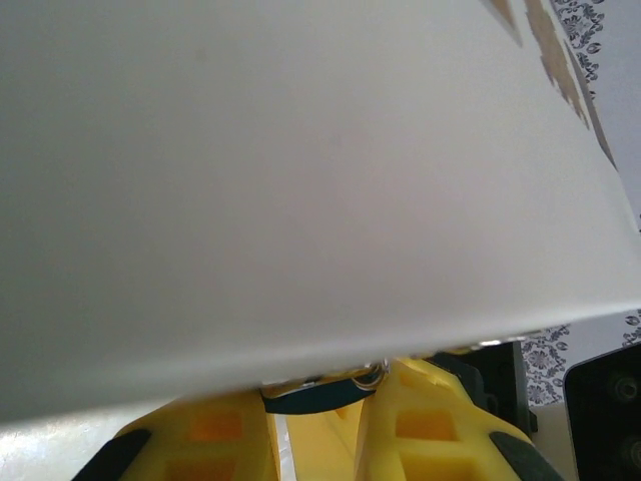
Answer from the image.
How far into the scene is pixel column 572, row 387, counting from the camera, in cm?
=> 13.1 cm
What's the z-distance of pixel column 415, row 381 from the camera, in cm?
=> 8.1 cm
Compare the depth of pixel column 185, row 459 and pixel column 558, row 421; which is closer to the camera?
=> pixel column 185, row 459
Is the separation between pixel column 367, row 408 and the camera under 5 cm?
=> no
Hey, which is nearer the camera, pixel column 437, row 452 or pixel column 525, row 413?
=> pixel column 437, row 452
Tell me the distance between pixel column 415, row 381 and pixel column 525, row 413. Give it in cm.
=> 10.3 cm
